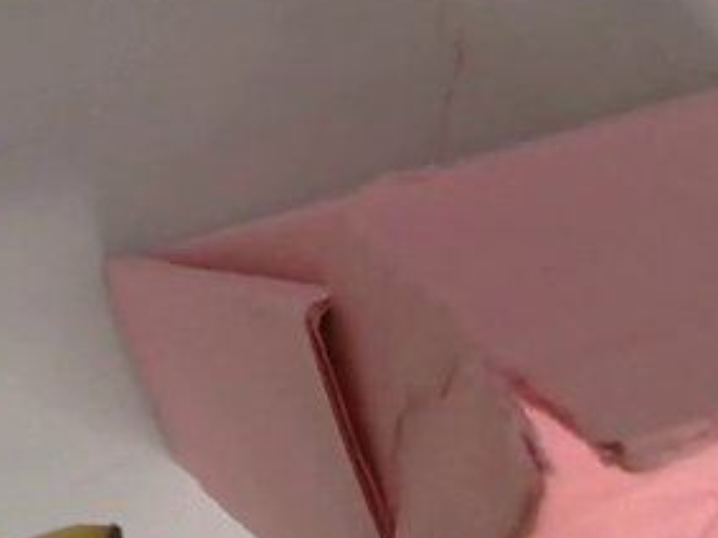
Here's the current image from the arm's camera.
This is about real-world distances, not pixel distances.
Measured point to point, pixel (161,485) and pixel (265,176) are 2.4 inches apart.
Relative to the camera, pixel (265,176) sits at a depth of 7.7 inches.
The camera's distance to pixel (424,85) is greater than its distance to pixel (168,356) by 2.2 inches.
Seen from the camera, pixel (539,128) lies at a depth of 8.6 inches.
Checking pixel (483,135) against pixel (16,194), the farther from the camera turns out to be pixel (483,135).
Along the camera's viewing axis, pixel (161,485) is 7.3 inches out.
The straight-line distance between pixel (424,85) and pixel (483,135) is 0.7 inches.
